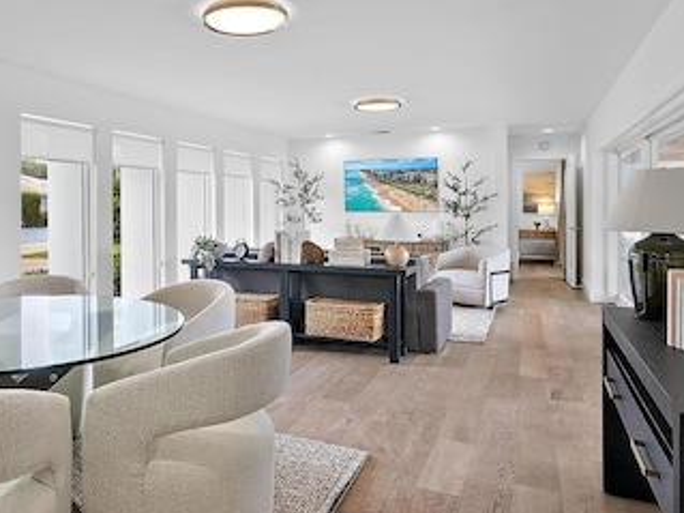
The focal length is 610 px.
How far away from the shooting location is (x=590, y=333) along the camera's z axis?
6.29 metres

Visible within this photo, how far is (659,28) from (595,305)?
15.0 ft

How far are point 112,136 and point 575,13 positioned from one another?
3.95m

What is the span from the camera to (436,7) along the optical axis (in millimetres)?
3515

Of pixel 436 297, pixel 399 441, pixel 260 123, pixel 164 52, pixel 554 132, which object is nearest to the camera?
pixel 399 441

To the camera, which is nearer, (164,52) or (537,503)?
(537,503)

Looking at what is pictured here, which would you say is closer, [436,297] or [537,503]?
[537,503]

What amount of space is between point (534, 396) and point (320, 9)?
276 cm

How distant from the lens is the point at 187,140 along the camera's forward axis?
6.88 metres

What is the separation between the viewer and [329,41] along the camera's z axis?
4.09 m

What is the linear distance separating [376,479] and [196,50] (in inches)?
118

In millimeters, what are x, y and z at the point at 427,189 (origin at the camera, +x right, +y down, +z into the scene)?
(1192, -1024, 9506)

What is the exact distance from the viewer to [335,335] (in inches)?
205

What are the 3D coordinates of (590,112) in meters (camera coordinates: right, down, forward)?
(2.86, -1.75, 7.89)

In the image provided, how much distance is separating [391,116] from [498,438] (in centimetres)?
512

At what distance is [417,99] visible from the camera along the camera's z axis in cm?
654

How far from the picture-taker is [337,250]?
5.46 m

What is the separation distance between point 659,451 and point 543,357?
3.49 metres

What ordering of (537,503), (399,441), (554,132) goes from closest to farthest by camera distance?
(537,503) < (399,441) < (554,132)

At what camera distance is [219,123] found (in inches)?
302

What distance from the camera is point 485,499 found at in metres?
2.80

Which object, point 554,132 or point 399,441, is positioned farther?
point 554,132

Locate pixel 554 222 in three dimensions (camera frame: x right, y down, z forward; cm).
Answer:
(361, -66, 1175)
